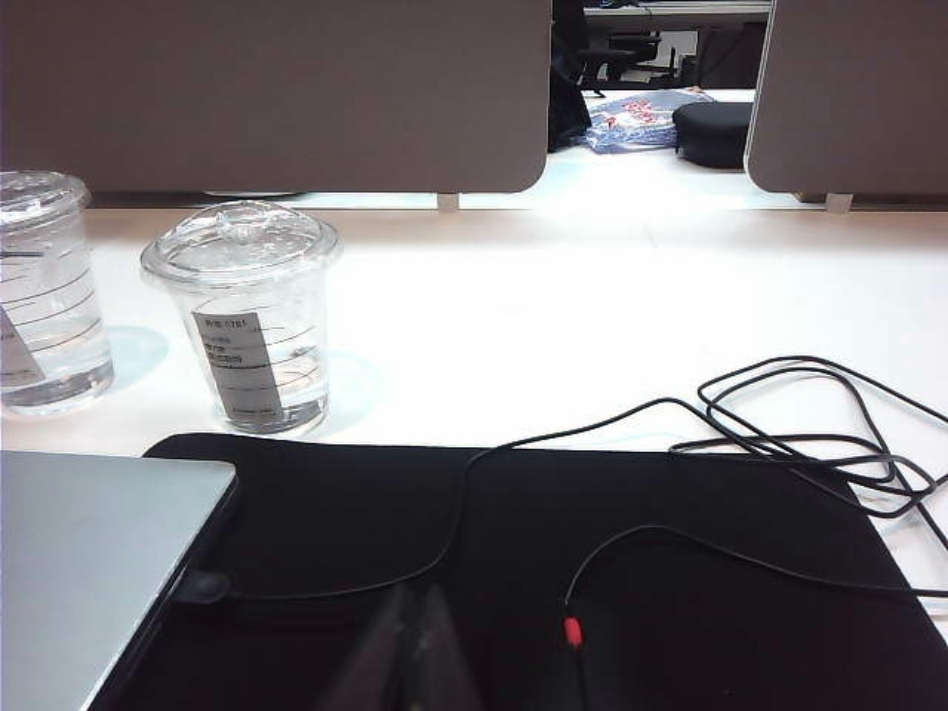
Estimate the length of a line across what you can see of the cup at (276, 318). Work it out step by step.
True span ≈ 12.4 cm
Endpoints: (214, 207), (327, 408)
Apparent span = √((327 − 214)² + (408 − 207)²) = 231 px
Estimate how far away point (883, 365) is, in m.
0.43
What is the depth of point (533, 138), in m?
0.65
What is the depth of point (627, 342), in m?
0.46
